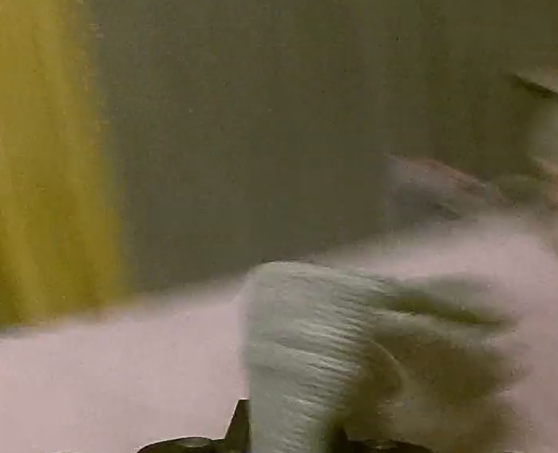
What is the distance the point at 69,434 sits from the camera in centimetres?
38.1

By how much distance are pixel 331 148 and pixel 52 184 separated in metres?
0.603

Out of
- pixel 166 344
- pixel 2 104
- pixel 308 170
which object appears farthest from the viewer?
pixel 308 170

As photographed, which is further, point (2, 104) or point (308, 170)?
point (308, 170)

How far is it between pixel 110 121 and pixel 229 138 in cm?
25.0

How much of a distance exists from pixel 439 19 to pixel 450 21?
1.12 inches

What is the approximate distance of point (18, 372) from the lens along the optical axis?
1.470 feet

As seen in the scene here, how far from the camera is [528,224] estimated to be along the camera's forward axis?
598 millimetres

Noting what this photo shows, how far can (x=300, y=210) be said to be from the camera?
134.6 cm

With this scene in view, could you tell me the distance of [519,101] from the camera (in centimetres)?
134.8

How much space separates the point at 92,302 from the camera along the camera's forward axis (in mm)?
1287

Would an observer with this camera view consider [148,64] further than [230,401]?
Yes

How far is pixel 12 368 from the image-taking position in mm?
455

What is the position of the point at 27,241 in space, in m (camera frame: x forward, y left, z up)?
(1.174, 0.529, -0.025)

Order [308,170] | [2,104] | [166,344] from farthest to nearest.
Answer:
[308,170], [2,104], [166,344]

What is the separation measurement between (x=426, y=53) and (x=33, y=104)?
830 millimetres

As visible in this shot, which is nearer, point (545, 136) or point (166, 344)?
point (166, 344)

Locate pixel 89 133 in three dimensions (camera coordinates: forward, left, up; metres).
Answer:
(1.155, 0.383, 0.192)

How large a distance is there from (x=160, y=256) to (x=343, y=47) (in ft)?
1.971

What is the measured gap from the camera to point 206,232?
1309mm

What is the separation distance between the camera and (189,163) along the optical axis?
1.234 m

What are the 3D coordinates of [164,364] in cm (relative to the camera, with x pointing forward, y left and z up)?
(44.3, 8.9, -10.6)

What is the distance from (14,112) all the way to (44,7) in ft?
0.699
